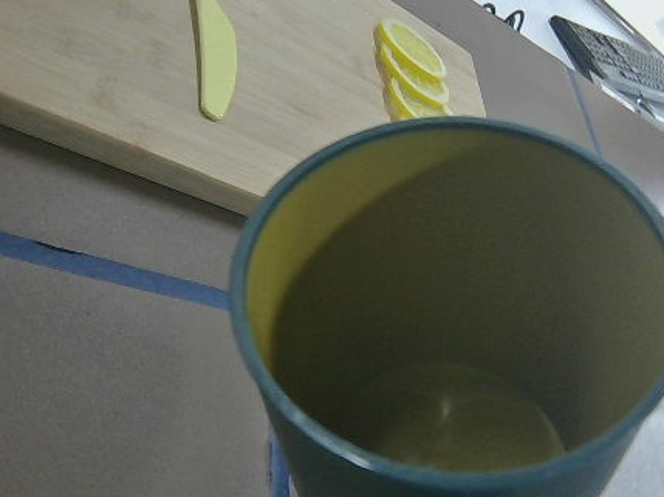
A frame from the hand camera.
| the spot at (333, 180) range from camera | 14 centimetres |
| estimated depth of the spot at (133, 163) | 32 centimetres |
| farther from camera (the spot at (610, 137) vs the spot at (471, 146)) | the spot at (610, 137) |
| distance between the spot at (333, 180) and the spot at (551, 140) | 4 centimetres |
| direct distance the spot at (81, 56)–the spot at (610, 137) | 59 centimetres |
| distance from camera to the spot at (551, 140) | 13 centimetres |
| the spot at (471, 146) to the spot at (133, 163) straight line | 21 centimetres |
